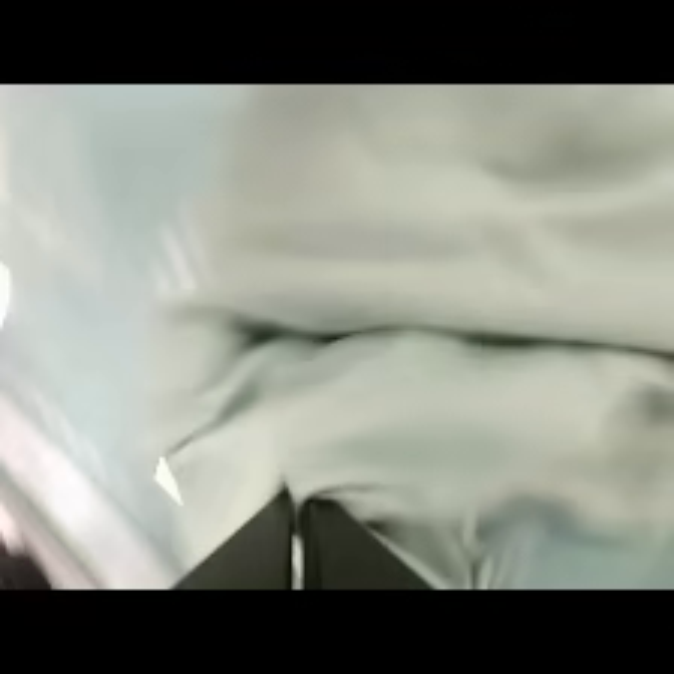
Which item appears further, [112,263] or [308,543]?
[112,263]

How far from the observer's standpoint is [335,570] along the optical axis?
0.14 metres

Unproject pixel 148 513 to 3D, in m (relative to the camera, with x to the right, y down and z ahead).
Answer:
(-0.092, 0.089, 0.441)

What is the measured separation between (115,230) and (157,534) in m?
0.20

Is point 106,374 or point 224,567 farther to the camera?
point 106,374

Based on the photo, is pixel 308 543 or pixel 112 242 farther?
pixel 112 242

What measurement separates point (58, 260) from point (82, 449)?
140 millimetres

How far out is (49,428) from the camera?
1.751 feet

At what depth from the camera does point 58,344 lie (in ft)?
1.70

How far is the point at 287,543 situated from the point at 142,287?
0.30 metres

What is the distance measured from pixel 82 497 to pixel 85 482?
1.2 cm

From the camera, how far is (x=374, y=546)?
0.498ft

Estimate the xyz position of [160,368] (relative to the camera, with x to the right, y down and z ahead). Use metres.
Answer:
(-0.081, -0.004, 0.423)

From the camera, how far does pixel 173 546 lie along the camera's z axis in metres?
0.43

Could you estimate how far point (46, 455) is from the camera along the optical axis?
1.755ft

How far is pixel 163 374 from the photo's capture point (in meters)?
0.42

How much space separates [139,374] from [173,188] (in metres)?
0.12

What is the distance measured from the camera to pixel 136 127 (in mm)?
417

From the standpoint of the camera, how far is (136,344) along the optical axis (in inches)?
17.32

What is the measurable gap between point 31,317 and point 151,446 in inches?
7.16

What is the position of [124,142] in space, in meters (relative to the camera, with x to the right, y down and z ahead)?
(-0.104, -0.143, 0.427)
